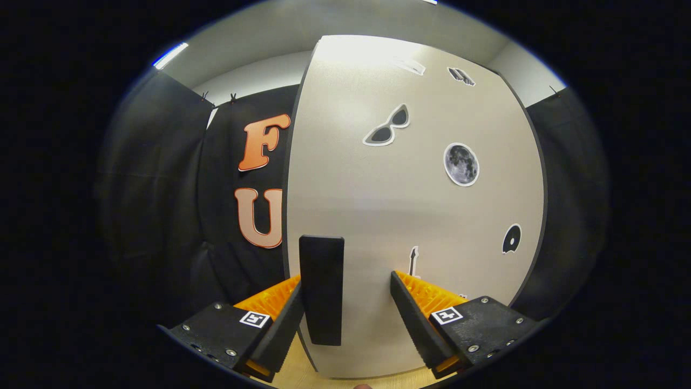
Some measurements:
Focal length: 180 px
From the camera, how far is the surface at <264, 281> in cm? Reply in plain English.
Along the camera's viewing axis, the surface at <264, 281> is 73.3 cm out.
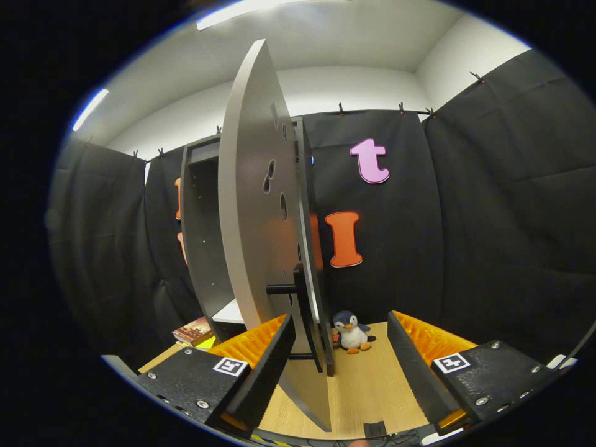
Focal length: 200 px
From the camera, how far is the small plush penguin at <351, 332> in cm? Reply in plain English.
Along the camera's viewing axis, the small plush penguin at <351, 332> is 67.6 cm out.
